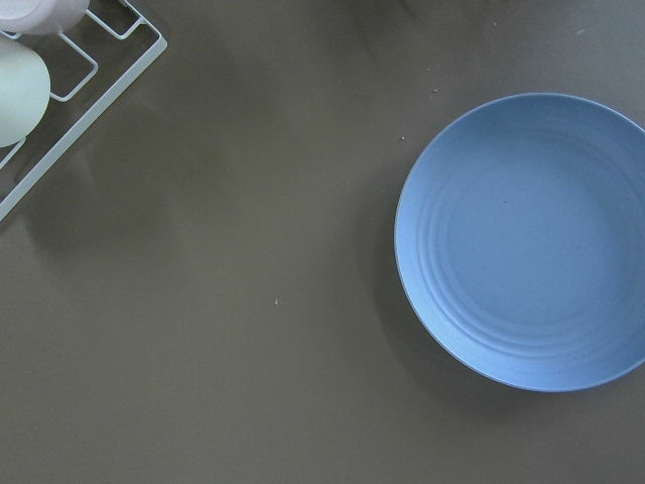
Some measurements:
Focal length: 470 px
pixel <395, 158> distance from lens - 39.4 cm.
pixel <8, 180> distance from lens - 40.7 cm.
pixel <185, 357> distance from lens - 38.5 cm.
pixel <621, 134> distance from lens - 36.6 cm.
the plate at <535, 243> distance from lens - 37.7 cm.
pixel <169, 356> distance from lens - 38.6 cm.
